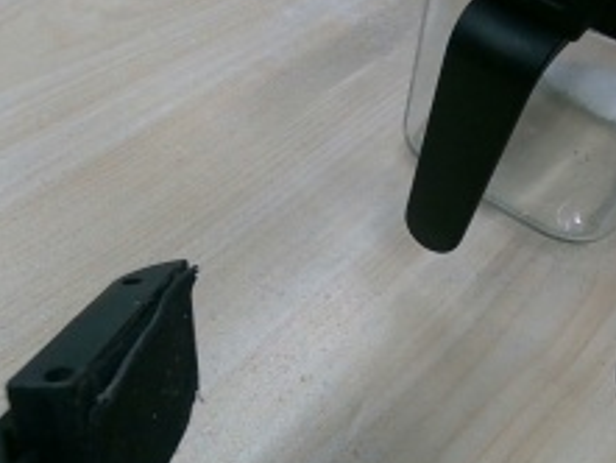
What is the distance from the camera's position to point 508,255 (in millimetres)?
168

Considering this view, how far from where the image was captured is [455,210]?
0.436 feet

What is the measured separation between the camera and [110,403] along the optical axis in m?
0.07

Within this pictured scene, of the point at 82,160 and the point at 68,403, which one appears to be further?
the point at 82,160

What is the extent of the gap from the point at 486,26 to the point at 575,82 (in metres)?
0.04

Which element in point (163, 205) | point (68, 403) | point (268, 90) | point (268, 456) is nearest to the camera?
point (68, 403)

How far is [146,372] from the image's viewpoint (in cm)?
7.9

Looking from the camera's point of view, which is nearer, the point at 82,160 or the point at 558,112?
the point at 558,112

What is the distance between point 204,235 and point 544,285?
0.312 feet

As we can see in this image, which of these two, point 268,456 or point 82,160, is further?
point 82,160

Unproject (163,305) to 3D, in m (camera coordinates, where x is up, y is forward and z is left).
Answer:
(-0.010, 0.086, 0.020)

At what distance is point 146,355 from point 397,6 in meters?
0.20

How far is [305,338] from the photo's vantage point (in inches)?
5.97

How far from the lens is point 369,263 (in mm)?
166

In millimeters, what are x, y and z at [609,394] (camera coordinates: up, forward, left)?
(-41, 144, -75)

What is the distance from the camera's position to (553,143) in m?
0.15

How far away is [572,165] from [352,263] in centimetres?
6.3

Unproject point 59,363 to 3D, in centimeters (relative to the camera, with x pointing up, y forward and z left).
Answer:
(-1.5, 6.8, 2.7)

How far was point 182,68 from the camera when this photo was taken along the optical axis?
21.2 cm

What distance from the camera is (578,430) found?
0.14 metres

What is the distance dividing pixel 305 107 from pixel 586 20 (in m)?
0.11

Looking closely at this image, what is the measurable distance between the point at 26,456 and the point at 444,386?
0.10 meters

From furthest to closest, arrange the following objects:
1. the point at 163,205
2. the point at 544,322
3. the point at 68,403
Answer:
1. the point at 163,205
2. the point at 544,322
3. the point at 68,403
